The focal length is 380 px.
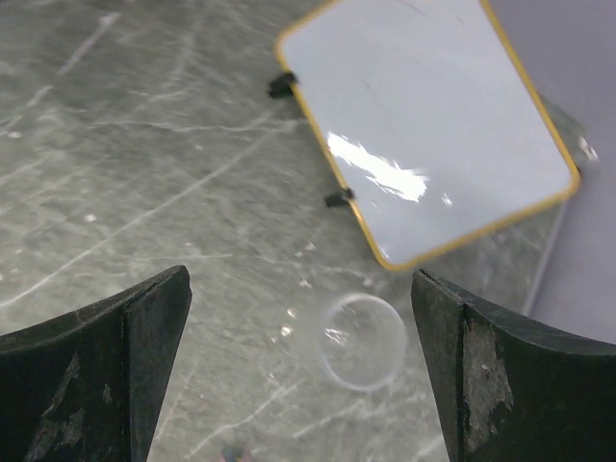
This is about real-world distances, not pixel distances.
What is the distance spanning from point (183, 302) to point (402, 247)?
12.06 inches

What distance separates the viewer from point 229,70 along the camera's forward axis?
44.3 centimetres

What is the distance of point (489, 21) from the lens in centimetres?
36.8

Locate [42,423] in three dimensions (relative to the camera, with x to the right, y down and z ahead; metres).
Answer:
(-0.048, 0.034, 0.066)

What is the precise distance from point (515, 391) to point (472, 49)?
38.3 cm

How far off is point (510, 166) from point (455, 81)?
10.1 cm

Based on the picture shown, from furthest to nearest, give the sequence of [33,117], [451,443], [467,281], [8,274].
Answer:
[467,281] → [33,117] → [8,274] → [451,443]

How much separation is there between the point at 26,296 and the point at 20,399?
36.6 cm

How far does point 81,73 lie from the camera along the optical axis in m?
0.40

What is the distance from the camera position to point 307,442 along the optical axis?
0.38 metres

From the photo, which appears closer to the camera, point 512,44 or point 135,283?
point 135,283

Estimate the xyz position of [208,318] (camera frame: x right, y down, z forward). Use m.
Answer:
(-0.109, 0.091, 0.384)

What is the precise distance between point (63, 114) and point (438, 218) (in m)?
0.41

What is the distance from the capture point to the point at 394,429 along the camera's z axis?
0.41 metres

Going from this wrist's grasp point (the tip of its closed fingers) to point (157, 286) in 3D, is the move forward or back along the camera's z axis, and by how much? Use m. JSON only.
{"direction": "back", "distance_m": 0.035}

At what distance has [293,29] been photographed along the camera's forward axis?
0.42 m

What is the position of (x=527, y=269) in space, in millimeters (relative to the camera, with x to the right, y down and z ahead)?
(278, 55, 491)

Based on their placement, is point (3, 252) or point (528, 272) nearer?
point (3, 252)

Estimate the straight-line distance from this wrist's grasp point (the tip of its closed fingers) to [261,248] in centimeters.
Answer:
26.7

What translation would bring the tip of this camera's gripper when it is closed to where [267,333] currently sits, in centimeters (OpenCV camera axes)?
(-4.7, 9.3, 24.6)

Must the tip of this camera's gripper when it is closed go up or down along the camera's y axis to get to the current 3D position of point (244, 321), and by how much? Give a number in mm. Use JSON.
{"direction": "down", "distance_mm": 80}

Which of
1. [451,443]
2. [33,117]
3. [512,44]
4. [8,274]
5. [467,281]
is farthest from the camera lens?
[512,44]

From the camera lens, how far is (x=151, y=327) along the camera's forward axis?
4.32 inches

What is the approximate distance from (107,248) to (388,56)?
0.35m

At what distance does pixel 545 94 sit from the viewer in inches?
21.71

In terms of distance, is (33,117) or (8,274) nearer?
(8,274)

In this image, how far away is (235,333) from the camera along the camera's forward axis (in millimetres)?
387
